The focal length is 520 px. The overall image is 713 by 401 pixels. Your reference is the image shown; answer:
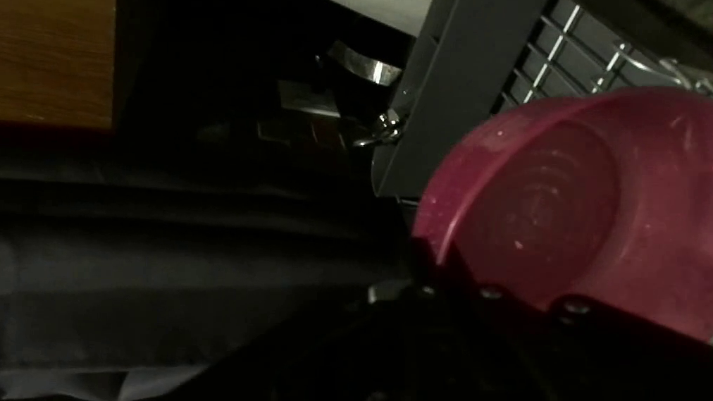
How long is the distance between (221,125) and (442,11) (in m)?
0.440

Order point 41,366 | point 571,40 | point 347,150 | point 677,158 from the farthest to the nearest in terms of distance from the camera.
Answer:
point 347,150 > point 571,40 > point 41,366 > point 677,158

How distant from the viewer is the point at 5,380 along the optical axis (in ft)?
1.404

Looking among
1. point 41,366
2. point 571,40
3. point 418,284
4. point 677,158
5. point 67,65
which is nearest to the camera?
point 418,284

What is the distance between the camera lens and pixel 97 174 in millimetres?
556

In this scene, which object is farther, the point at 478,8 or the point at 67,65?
the point at 67,65

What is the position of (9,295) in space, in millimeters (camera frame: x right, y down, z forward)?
(-301, 82, 431)

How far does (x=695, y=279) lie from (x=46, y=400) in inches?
21.73

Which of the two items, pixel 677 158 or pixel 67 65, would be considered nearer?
pixel 677 158

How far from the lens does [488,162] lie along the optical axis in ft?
0.479

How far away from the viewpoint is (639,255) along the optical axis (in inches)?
7.80

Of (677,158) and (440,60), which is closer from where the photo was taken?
(677,158)

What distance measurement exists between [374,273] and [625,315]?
1.474ft

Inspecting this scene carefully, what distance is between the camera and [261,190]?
0.623m

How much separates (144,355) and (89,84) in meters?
0.392

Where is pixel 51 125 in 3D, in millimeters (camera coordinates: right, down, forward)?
(-411, -101, 682)

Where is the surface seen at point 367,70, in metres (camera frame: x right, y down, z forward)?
(0.020, -0.254, 1.023)

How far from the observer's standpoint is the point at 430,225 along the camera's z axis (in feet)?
0.516

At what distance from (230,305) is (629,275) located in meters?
0.381

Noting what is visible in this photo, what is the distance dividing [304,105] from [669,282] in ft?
2.838

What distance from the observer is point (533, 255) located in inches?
7.89

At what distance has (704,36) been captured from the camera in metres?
0.448

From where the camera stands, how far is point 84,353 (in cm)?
43.8
